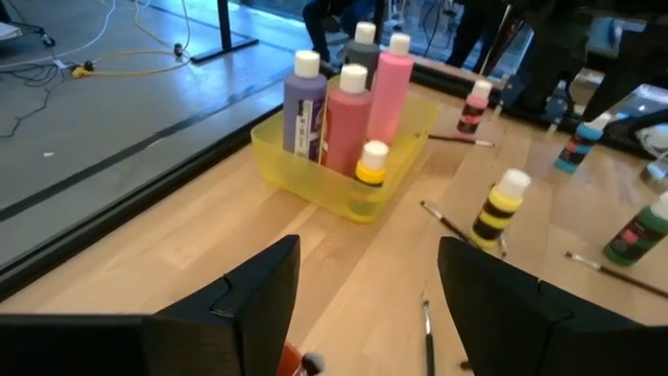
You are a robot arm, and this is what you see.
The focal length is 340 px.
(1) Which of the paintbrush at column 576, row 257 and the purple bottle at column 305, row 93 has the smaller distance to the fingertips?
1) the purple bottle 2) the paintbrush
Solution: 1) the purple bottle
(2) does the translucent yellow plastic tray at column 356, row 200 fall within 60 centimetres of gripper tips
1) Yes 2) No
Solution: 1) Yes
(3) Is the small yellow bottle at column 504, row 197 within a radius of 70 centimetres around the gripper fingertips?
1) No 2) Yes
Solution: 2) Yes
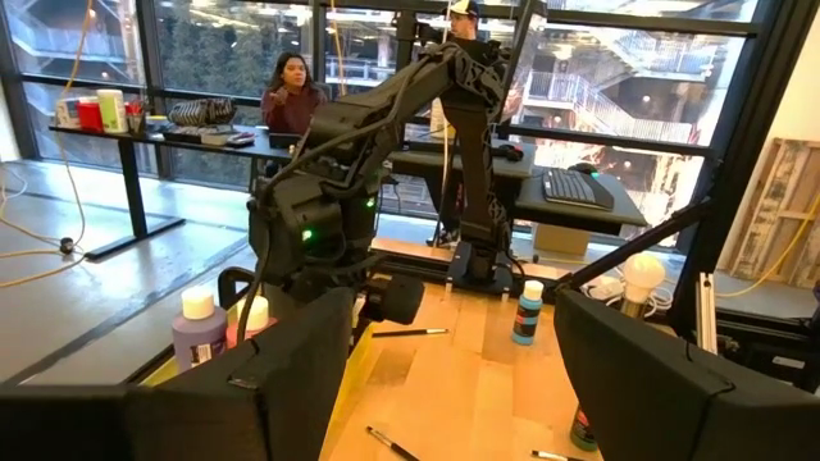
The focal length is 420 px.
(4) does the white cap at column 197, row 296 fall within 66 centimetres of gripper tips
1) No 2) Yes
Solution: 2) Yes
